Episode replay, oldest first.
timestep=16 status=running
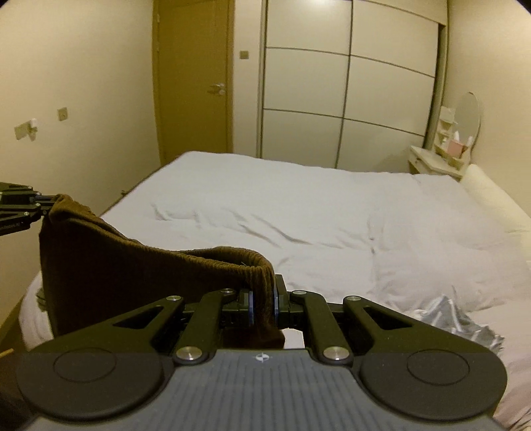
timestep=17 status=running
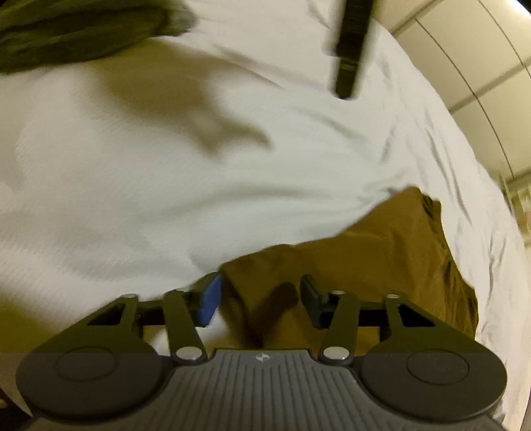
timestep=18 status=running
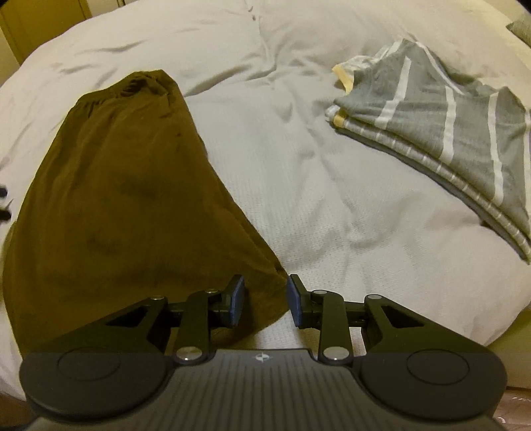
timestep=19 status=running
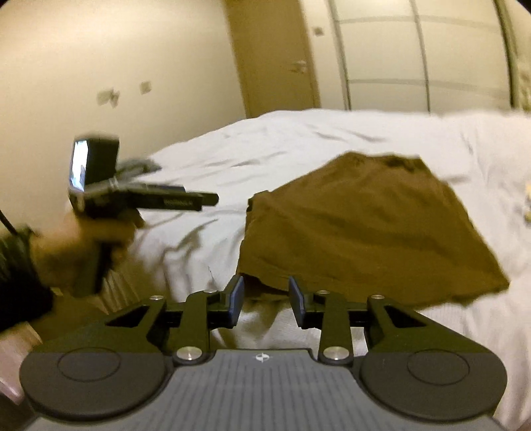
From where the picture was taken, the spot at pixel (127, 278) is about 0.29 m away.
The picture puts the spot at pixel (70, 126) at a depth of 1.18 m.
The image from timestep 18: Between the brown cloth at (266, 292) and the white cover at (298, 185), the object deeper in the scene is the white cover.
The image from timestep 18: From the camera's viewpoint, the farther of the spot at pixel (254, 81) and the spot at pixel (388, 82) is the spot at pixel (254, 81).
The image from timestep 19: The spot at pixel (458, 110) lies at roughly 1.46 m from the camera.
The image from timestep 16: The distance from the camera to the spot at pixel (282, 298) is 0.10 m.
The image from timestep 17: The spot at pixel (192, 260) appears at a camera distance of 0.17 m.
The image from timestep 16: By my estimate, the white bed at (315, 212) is 1.11 m from the camera.
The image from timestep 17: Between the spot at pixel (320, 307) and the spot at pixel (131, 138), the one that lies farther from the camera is the spot at pixel (131, 138).
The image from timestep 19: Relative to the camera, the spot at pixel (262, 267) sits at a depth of 0.20 m.
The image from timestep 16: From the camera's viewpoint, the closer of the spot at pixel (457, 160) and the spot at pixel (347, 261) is the spot at pixel (347, 261).
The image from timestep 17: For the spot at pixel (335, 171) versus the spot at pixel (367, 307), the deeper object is the spot at pixel (335, 171).
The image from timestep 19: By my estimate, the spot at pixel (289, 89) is 2.24 m from the camera.
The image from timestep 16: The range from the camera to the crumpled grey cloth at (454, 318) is 0.55 m.
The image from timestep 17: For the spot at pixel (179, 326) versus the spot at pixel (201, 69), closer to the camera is the spot at pixel (179, 326).
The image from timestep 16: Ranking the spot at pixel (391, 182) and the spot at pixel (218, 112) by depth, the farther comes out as the spot at pixel (218, 112).
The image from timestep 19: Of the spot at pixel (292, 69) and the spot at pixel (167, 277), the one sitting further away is the spot at pixel (292, 69).
